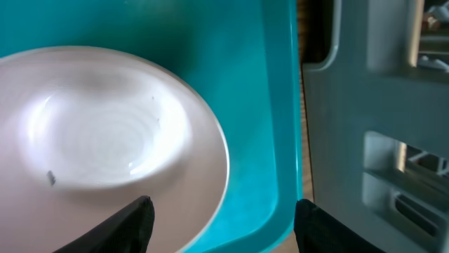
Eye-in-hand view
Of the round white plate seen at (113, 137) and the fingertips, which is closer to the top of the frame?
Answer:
the round white plate seen at (113, 137)
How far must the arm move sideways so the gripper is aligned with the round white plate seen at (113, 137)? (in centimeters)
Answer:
left 6.9
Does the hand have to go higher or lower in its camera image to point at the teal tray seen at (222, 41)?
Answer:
up
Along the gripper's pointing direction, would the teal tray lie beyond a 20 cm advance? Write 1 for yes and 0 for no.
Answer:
0
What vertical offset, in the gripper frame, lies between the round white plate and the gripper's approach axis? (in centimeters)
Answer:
up 0.4
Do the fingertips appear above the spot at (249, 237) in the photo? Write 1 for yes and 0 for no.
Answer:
1
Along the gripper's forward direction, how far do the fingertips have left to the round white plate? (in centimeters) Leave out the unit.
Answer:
5.3
